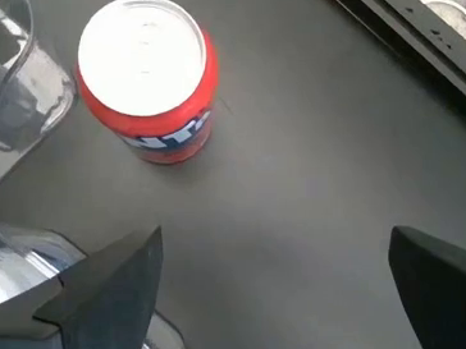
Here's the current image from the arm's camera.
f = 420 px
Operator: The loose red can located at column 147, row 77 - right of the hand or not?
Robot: No.
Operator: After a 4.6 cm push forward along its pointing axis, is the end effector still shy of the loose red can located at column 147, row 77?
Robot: Yes.
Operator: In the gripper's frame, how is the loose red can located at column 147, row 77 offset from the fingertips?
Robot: 5.0 cm to the left, 2.9 cm up, 8.6 cm forward.
